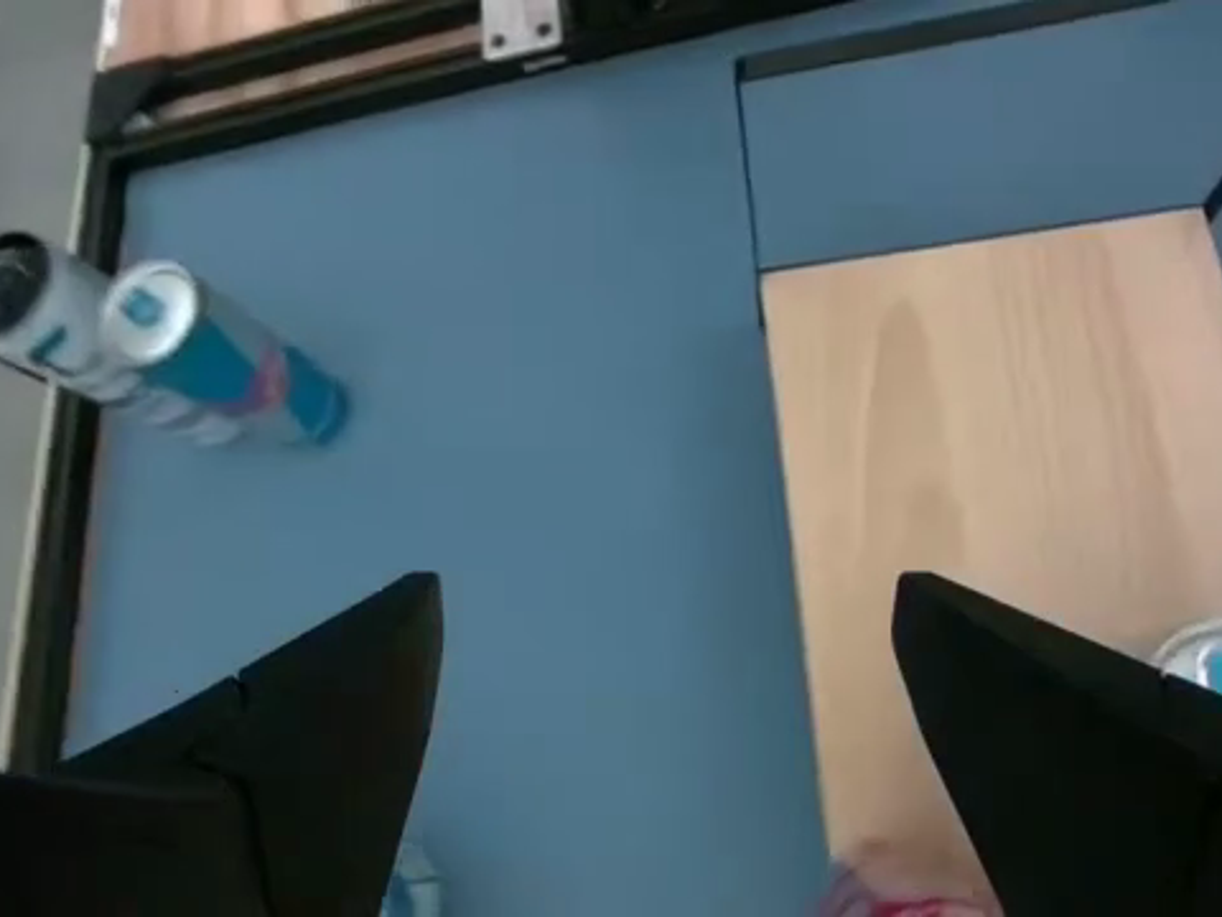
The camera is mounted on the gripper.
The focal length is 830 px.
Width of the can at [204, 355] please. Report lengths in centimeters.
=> To fit around the can at [204, 355], the fingers should spread 4.9 cm.
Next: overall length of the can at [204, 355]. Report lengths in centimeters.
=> The overall length of the can at [204, 355] works out to 13.7 cm.
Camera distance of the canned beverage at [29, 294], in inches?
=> The range from the camera to the canned beverage at [29, 294] is 14.7 in.
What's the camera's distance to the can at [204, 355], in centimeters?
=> The distance between the lens and the can at [204, 355] is 38.5 cm.
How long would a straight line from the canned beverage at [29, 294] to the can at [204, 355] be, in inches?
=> The can at [204, 355] lies at a distance from the canned beverage at [29, 294] of about 3.2 in.
